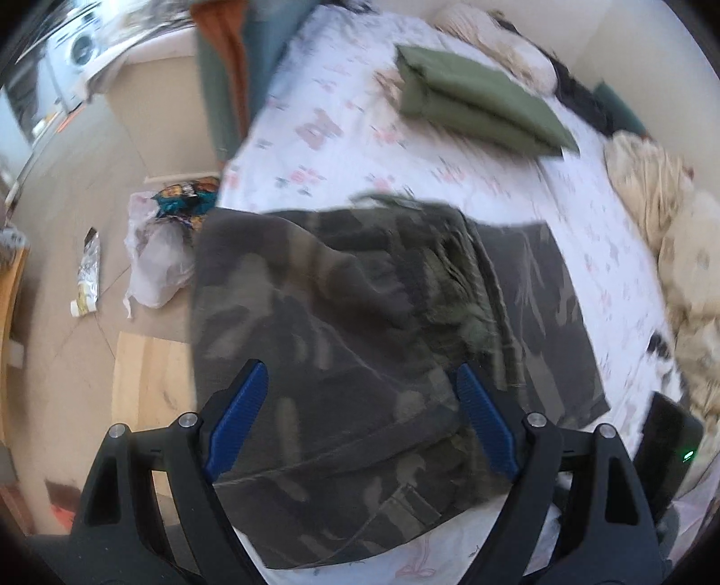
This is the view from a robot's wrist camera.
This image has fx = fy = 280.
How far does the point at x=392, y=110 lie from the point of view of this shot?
Around 34.2 cm.
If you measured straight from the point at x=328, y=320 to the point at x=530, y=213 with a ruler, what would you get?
Around 35.4 cm.
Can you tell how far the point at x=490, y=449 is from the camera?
Around 7.1 cm.
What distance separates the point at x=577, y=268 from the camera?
Around 33.6 cm.
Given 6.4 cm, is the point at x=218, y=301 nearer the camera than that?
No.
